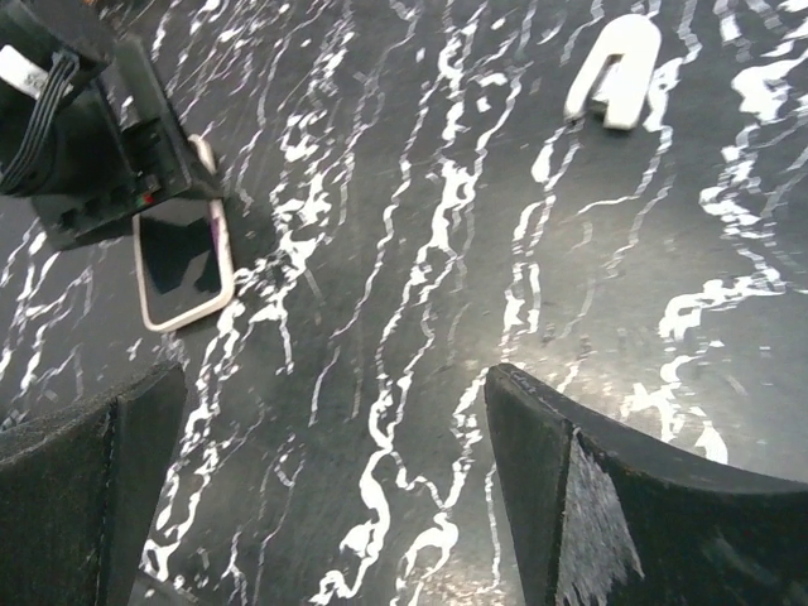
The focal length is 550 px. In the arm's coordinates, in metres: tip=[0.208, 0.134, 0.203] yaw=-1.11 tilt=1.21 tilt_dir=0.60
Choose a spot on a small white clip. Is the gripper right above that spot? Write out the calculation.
Small white clip: pixel (629, 38)
Where the gripper would land: (461, 432)
Gap right in the picture: about 0.123 m
Gap up in the picture: about 0.227 m
Picture right, in the arm's axes = (cos(yaw), sin(yaw)) = (cos(-1.11), sin(-1.11)) = (0.445, -0.896)
Picture up, in the arm's axes = (-sin(yaw), cos(yaw)) = (0.896, 0.445)
Move = gap right * picture right + gap up * picture up = 0.123 * (0.445, -0.896) + 0.227 * (0.896, 0.445) = (0.258, -0.009) m
Goal = tip + move = (0.208, 0.134) + (0.258, -0.009) = (0.466, 0.125) m
Length of the move = sqrt(0.258^2 + (-0.009)^2) = 0.258 m
Lined up (within 0.02 m)? 0.258 >= 0.02, so no
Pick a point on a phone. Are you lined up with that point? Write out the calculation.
Phone: pixel (179, 230)
Where the gripper would land: (461, 432)
Gap right in the picture: about -0.201 m
Gap up in the picture: about 0.157 m
Picture right, in the arm's axes = (cos(yaw), sin(yaw)) = (cos(-1.11), sin(-1.11)) = (0.445, -0.896)
Picture up, in the arm's axes = (-sin(yaw), cos(yaw)) = (0.896, 0.445)
Move = gap right * picture right + gap up * picture up = -0.201 * (0.445, -0.896) + 0.157 * (0.896, 0.445) = (0.051, 0.250) m
Goal = tip + move = (0.208, 0.134) + (0.051, 0.250) = (0.259, 0.384) m
Length of the move = sqrt(0.051^2 + 0.250^2) = 0.255 m
Lined up (within 0.02 m)? 0.255 >= 0.02, so no
